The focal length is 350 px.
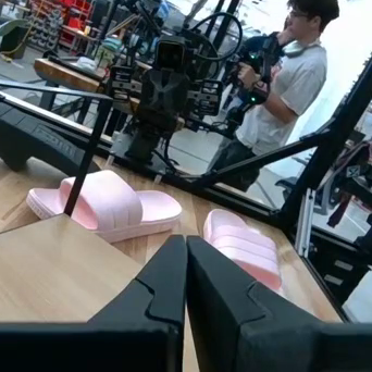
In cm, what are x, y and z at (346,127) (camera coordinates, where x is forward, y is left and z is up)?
(75.8, -33.1, 12.1)

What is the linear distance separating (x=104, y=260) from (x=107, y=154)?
0.438 meters

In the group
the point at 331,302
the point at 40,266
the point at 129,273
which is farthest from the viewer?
the point at 331,302

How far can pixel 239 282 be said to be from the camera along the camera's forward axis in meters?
0.074

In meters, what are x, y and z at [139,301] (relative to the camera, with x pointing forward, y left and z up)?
(0.065, 0.009, -0.021)

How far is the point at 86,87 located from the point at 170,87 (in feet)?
4.291

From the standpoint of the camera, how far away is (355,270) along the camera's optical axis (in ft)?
2.904

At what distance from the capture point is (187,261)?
8.7 cm

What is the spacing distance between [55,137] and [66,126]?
0.773 ft

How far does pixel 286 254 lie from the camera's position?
2.328 feet

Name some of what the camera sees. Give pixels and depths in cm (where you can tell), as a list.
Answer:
- person [286,82]
- pink slides [104,202]: 45.1 cm

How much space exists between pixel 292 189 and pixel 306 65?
1166 millimetres

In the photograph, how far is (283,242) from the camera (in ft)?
2.522

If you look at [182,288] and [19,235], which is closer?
[182,288]

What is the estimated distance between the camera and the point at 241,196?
0.855 m

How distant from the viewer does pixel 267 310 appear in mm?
63

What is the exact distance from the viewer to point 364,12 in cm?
362.6
